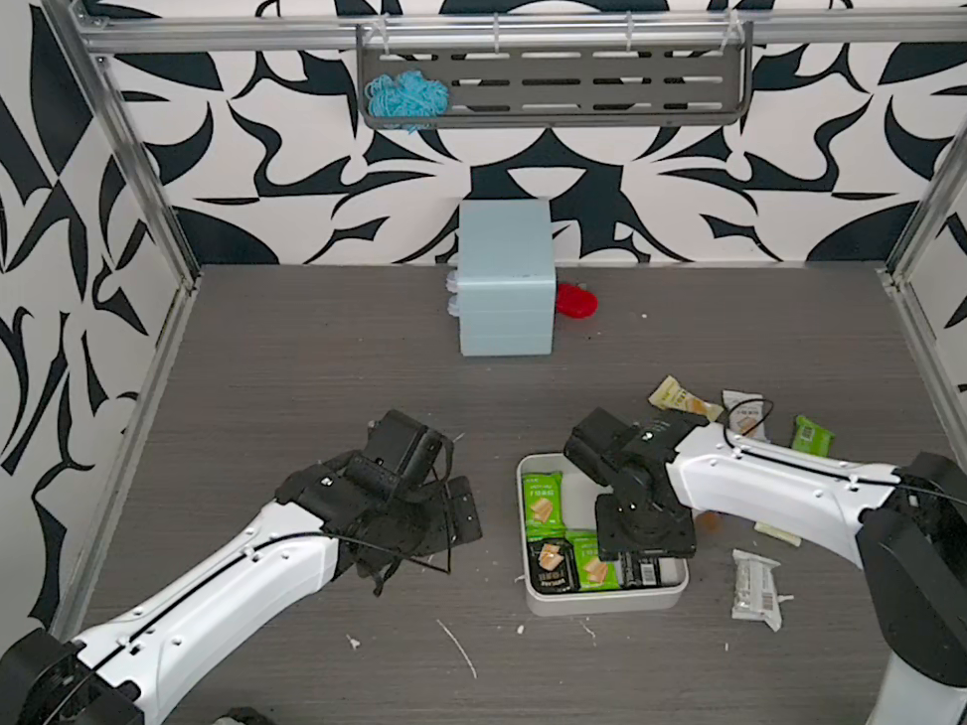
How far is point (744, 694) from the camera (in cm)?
82.5
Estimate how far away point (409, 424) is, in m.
0.658
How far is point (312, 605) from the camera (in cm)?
55.9
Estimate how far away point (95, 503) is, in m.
1.018
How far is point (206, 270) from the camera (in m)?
1.237
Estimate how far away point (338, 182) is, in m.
1.141
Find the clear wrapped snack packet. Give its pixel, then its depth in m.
(757, 599), 0.871 m
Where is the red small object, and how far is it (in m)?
(573, 302), 1.175 m
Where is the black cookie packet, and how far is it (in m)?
(552, 572), 0.873 m
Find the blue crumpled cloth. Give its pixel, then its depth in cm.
(412, 98), 92.4 cm
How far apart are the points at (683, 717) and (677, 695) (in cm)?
2.2
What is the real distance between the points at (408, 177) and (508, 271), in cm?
25.1
